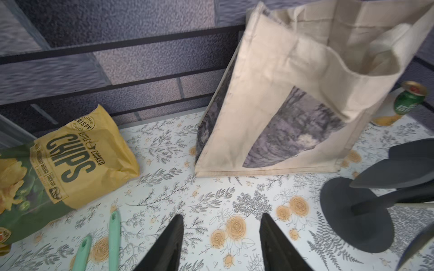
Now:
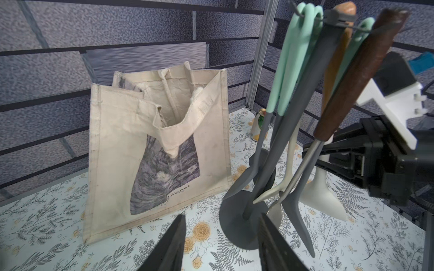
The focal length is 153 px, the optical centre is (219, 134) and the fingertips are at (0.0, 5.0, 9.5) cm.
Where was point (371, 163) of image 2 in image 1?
out of view
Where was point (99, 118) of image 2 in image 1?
[245, 57]
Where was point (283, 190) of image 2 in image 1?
out of view
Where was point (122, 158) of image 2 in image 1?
[249, 108]
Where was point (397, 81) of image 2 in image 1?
out of view
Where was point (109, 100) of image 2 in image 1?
[262, 35]
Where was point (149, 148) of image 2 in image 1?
[289, 103]
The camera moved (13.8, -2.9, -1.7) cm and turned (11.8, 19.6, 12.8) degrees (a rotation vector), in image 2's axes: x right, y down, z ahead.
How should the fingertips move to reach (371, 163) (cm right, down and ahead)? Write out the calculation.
Same point in image 1: out of view, so can't triangulate
Depth by eye ≈ 18.1 cm
Right of the camera ≈ 18.2 cm
Down from the camera ≈ 3.2 cm
Offset = (right, down, depth) - fingertips = (18.2, 3.2, 18.1) - (0.0, 5.0, 9.5) = (18.2, -1.8, 8.6) cm
Is that point where the fingertips would close? no
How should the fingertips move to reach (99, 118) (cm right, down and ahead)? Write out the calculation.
Same point in image 1: (245, 57)
Lens distortion: small
With the camera's turn undone = (245, 57) rotated by (-11.8, -19.6, -12.8) degrees = (179, 94)
Shift in x = 179 - 99 = 80 px
Pixels from centre = 179 - 219 = -40 px
Depth = (focal length × move right - pixels from centre × move ahead) / shift = (153 × 13.8 - (-40) × (-1.7)) / 80 = (2111.4 - 68) / 80 = 2043.4 / 80 = 25.5 cm
Right of the camera ≈ -20.1 cm
Down from the camera ≈ -2.5 cm
Offset = (right, down, depth) - fingertips = (-20.1, -2.5, 25.5) - (0.0, 5.0, 9.5) = (-20.1, -7.5, 16.0) cm
Is that point where the fingertips would close? no
